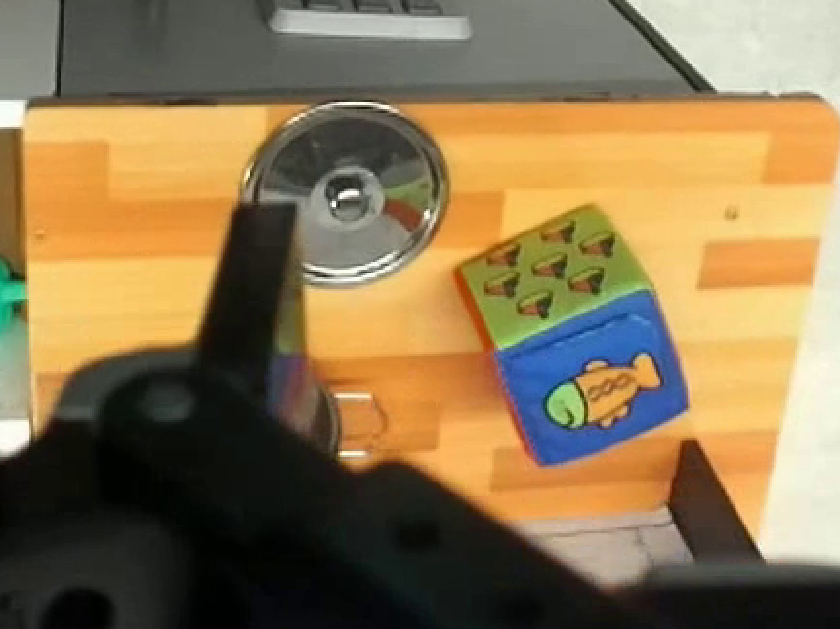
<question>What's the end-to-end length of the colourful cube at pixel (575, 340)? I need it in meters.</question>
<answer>Best guess, 0.110 m.</answer>
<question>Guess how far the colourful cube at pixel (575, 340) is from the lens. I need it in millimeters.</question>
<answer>I'd estimate 628 mm.</answer>
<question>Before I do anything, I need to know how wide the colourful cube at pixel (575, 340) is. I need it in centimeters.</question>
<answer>I'd say 7.8 cm.</answer>
